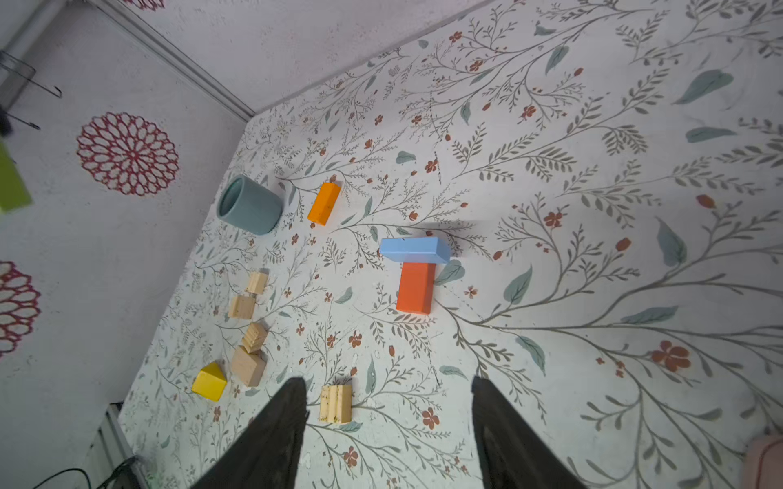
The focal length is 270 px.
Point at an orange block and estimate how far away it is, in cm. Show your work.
Position in the image: (414, 298)
Endpoints: (399, 285), (432, 289)
Size in the image = sqrt((432 - 399)^2 + (289 - 285)^2) = 33 px
Physical size ≈ 3.2 cm
Depth = focal length * physical size / size in the image = 270 * 3.2 / 33 = 26.2 cm
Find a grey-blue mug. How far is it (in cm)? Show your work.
Position in the image: (248, 204)
Endpoints: (223, 191), (276, 223)
Size in the image = sqrt((276 - 223)^2 + (223 - 191)^2) = 62 px
Physical size ≈ 10.4 cm
Depth = focal length * physical size / size in the image = 270 * 10.4 / 62 = 45.3 cm
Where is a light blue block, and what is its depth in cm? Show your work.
Position in the image: (406, 250)
Endpoints: (379, 250), (450, 250)
Size in the image = 450 - 379 = 71 px
Physical size ≈ 6.4 cm
Depth = focal length * physical size / size in the image = 270 * 6.4 / 71 = 24.3 cm
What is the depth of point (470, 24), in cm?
36.9
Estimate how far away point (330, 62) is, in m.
0.579
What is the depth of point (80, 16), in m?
0.549
